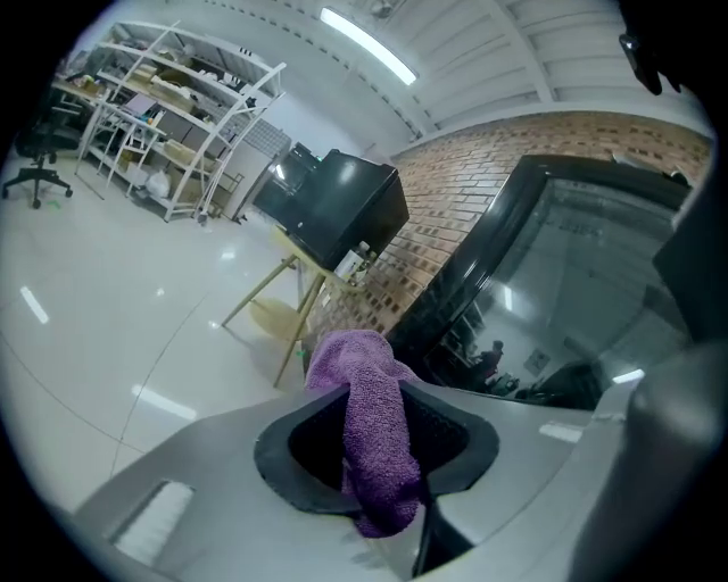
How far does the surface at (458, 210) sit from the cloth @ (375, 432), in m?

roughly 0.955 m

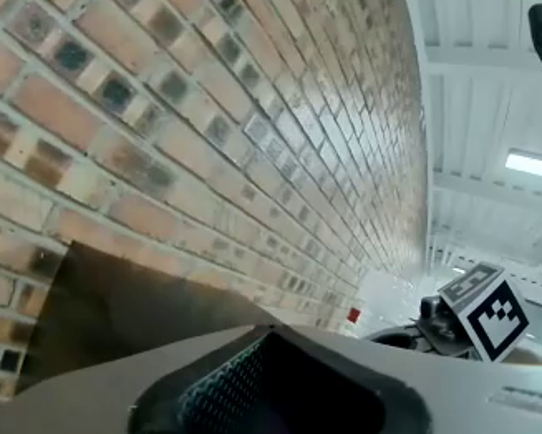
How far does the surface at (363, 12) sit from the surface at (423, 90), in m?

roughly 1.036 m

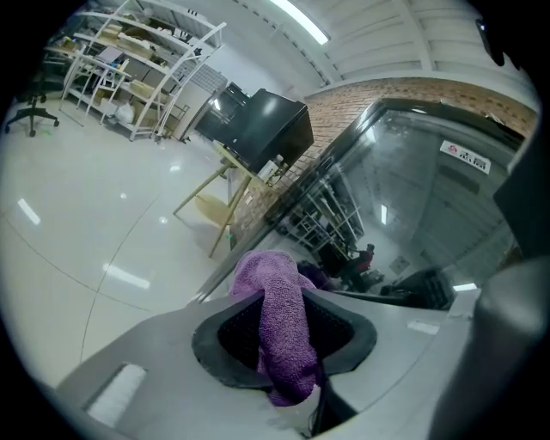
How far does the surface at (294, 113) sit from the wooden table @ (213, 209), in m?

roughly 0.873 m

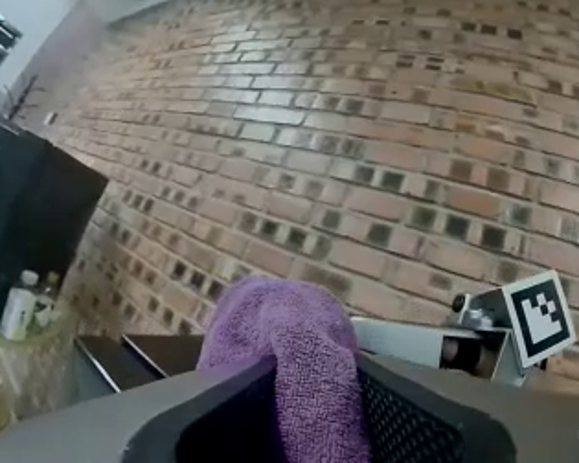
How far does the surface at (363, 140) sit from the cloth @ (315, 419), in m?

roughly 0.617 m

